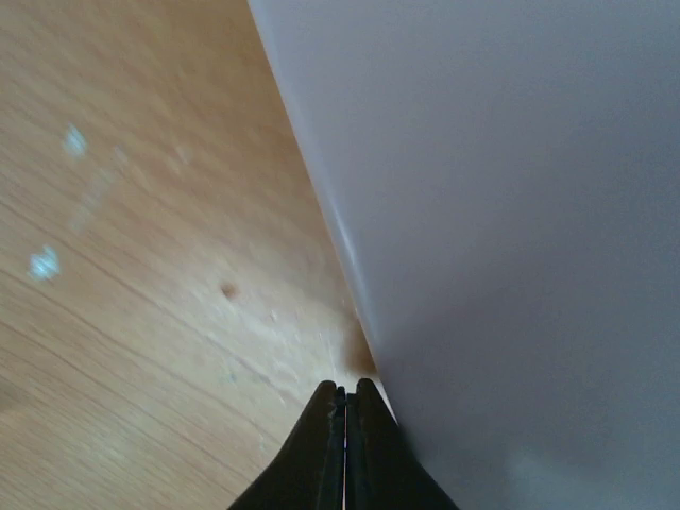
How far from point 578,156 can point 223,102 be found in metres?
0.075

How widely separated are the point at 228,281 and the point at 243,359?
0.074ft

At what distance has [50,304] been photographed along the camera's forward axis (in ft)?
0.405

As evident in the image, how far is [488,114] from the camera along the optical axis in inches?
3.05

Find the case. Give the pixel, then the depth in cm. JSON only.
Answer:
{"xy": [510, 211], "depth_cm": 8.1}

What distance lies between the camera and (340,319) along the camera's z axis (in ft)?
0.335

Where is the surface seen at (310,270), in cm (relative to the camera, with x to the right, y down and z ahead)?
(-0.7, 0.4, 10.1)

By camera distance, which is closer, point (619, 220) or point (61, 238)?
point (619, 220)

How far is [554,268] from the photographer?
3.24 inches

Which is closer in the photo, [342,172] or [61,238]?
[342,172]

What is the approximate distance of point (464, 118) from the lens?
79mm

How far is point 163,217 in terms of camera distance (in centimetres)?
10.6

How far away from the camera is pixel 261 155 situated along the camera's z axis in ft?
0.313

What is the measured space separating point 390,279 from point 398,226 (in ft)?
0.039

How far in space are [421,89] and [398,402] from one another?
0.067 m

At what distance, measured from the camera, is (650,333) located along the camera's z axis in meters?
0.082

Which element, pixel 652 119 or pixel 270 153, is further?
pixel 270 153

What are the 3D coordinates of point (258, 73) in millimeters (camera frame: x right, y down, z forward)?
(-18, -39, 90)
